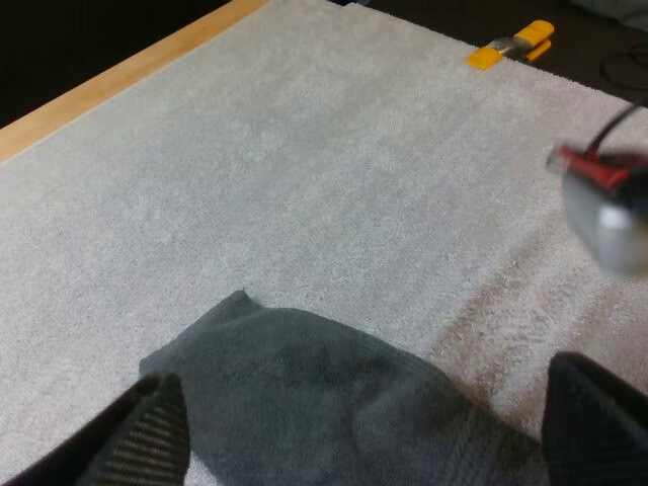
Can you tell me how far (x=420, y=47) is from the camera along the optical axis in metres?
0.679

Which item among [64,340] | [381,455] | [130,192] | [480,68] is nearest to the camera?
[381,455]

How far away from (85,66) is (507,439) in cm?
59.8

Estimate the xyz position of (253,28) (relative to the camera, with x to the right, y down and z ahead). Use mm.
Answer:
(-96, -260, 716)

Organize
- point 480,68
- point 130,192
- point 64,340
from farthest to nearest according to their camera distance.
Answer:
point 480,68
point 130,192
point 64,340

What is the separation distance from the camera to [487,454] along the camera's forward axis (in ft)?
1.249

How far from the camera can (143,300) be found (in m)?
0.471

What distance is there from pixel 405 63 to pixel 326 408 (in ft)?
1.330

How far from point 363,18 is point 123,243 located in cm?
39.7

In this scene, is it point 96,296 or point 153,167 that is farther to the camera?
point 153,167

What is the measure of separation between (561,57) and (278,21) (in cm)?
31.9

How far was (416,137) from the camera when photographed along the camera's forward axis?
0.582 meters

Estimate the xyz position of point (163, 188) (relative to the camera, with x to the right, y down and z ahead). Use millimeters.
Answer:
(-154, -58, 550)

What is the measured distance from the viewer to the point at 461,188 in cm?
53.4

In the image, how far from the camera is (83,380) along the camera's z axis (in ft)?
1.408

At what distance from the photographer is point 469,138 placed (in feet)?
1.893

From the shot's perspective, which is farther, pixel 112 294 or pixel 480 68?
pixel 480 68

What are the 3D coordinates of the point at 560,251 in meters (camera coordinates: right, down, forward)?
(0.174, -0.002, 0.484)

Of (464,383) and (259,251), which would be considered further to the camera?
(259,251)

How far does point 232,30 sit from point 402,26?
0.641 feet

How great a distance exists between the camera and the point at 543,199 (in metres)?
0.521

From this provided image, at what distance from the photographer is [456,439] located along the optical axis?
387 millimetres

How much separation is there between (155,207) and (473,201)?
10.74 inches
